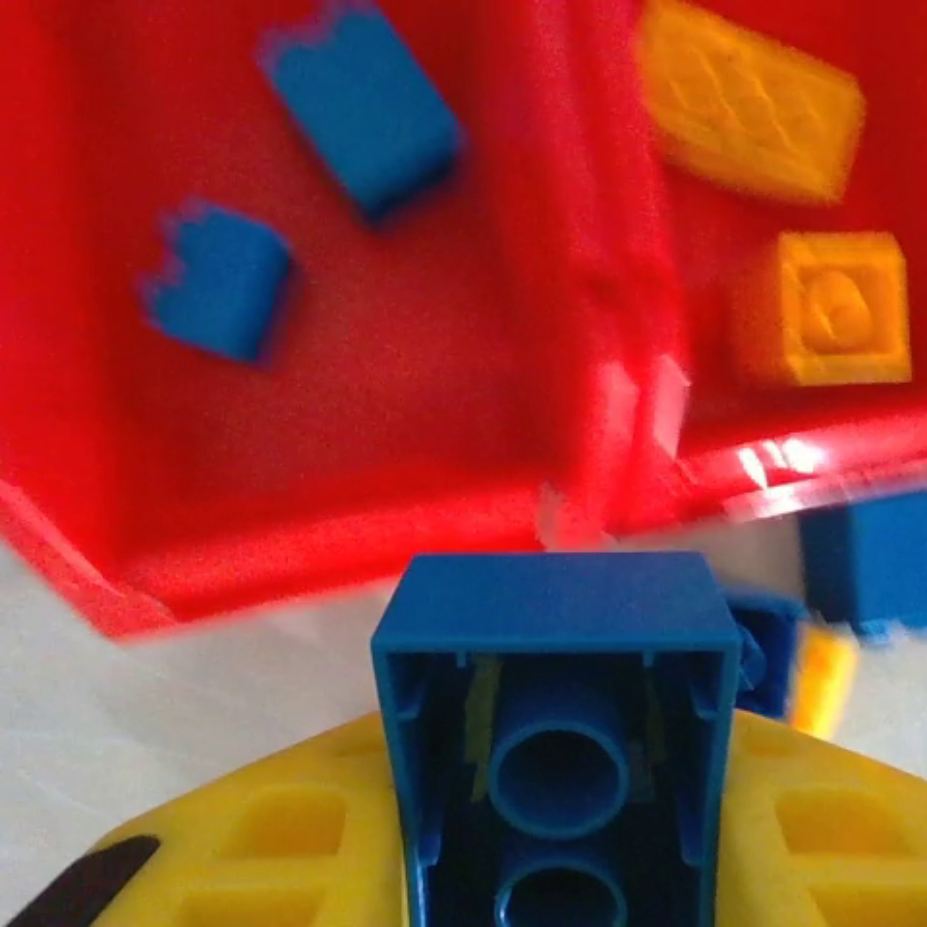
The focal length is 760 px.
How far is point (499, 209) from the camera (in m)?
0.21
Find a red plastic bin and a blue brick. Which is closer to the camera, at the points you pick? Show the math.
Red plastic bin: at (443, 400), depth ≈ 21.4 cm
Blue brick: at (559, 686), depth ≈ 7.2 cm
Depths: 7.2 < 21.4
Closer to the camera: blue brick
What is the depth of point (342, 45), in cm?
17.9
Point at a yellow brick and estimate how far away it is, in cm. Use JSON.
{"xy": [752, 114], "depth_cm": 20.7}
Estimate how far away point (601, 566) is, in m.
0.07
